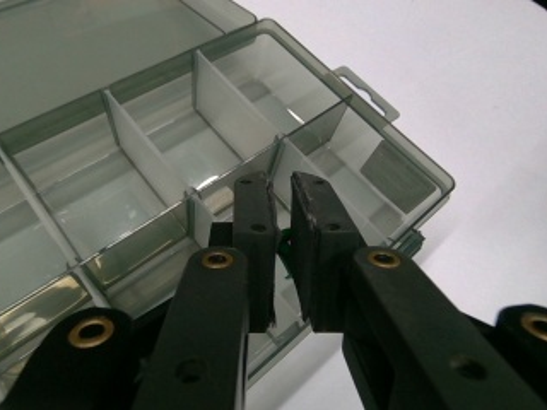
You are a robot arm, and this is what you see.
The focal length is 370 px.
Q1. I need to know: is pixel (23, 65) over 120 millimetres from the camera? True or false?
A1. true

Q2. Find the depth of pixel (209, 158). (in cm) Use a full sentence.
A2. The camera sees pixel (209, 158) at a depth of 20 centimetres.

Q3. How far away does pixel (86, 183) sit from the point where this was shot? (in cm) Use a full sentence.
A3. Pixel (86, 183) appears at a camera distance of 18 centimetres.

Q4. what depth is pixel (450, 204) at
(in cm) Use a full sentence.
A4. From the lens, pixel (450, 204) is about 22 centimetres away.

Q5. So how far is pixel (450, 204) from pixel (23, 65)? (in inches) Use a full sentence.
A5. Going straight from pixel (450, 204) to pixel (23, 65) covers 10 inches.

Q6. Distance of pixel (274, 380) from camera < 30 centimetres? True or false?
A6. true

